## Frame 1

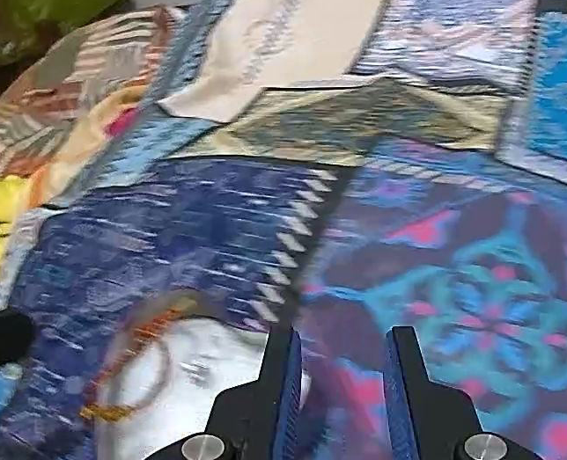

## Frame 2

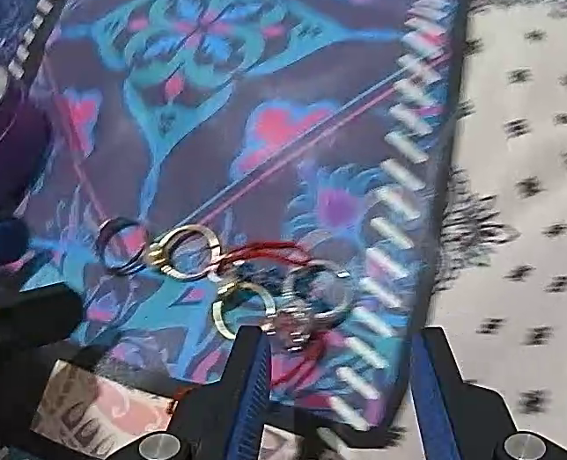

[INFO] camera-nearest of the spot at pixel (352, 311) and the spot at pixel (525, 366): The spot at pixel (525, 366)
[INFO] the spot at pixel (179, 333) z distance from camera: 17.1 centimetres
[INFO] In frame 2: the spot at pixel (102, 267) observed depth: 19.0 centimetres
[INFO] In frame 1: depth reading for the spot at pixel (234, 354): 24.9 centimetres
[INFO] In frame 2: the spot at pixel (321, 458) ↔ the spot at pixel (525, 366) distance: 6.2 centimetres
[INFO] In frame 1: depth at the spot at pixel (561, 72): 46.4 centimetres
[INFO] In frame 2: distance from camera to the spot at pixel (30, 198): 21.1 centimetres
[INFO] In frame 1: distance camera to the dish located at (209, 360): 24.8 centimetres
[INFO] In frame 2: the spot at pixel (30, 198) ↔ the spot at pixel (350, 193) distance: 13.3 centimetres
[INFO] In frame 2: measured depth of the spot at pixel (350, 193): 18.0 centimetres
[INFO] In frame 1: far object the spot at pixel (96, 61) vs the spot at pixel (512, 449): The spot at pixel (96, 61)
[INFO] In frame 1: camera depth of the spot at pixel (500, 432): 20.4 centimetres
